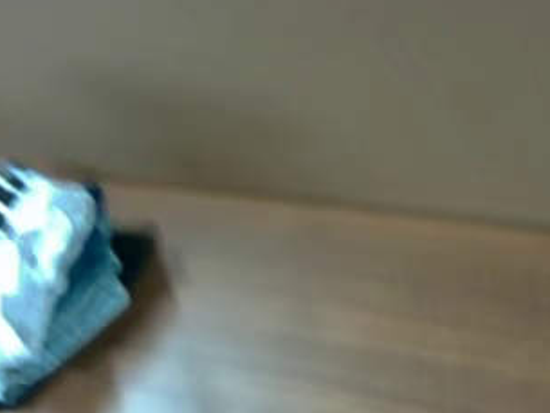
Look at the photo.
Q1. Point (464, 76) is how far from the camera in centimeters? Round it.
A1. 51 cm

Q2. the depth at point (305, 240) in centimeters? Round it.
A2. 72 cm

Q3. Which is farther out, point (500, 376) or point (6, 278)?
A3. point (6, 278)

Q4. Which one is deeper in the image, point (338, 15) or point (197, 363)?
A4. point (197, 363)

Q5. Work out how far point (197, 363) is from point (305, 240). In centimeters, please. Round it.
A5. 19 cm

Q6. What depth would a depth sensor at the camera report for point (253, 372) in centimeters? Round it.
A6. 62 cm

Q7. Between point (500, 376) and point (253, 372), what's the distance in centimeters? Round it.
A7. 26 cm

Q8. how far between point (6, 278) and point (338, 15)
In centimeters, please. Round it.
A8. 41 cm

